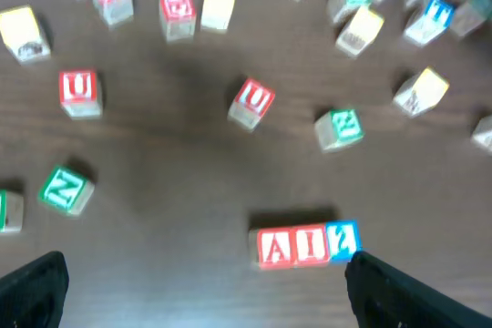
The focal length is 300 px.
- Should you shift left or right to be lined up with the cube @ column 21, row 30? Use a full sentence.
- Aligning the TCP with the cube @ column 21, row 30 requires a shift to the left.
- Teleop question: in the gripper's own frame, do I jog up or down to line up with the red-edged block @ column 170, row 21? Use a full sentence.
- To aim directly at the red-edged block @ column 170, row 21, the end effector must shift, in its own frame, up.
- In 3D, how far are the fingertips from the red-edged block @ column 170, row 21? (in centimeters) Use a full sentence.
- Right now, the red-edged block @ column 170, row 21 is 25.3 centimeters from the gripper tips.
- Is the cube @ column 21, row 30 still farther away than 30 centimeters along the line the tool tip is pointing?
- No.
